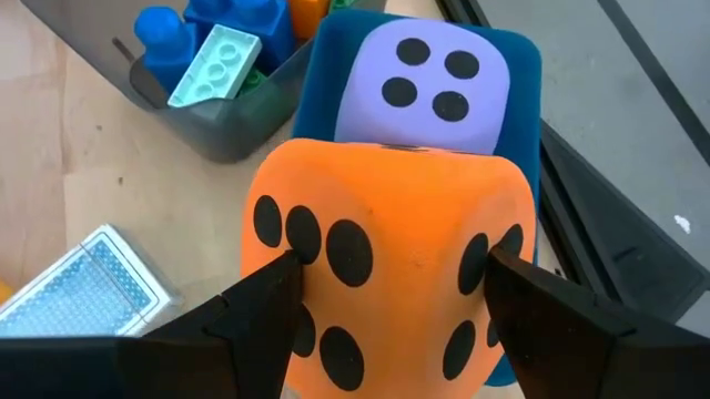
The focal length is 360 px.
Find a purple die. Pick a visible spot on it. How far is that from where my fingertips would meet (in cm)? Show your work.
Where the fingertips would meet: pixel (391, 262), depth ≈ 10.9 cm
Purple die: pixel (425, 95), depth ≈ 16.9 cm
Forward = object depth − fingertip depth = 16.9 − 10.9 = 6.0 cm
Right of the fingertips ≈ 2.2 cm
Down from the fingertips ≈ -6.8 cm
Distance = √(forward² + right² + down²) = √(6.0² + 2.2² + (-6.8)²) = 9.3 cm
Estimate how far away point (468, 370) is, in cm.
9.7
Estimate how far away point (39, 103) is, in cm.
26.0
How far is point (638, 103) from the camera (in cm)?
125.8
